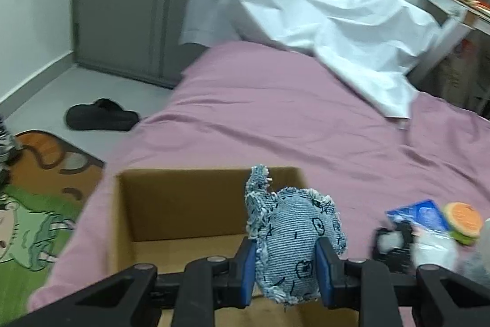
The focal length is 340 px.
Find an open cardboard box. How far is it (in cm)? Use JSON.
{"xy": [166, 198], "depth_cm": 27.3}
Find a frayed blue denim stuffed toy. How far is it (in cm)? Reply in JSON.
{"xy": [291, 247], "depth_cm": 14.8}
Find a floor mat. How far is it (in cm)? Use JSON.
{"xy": [23, 216], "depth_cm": 72.8}
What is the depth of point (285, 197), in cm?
16.1
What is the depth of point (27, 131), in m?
0.964
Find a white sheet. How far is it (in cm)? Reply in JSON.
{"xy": [318, 1], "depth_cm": 82.1}
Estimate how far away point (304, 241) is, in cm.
15.0
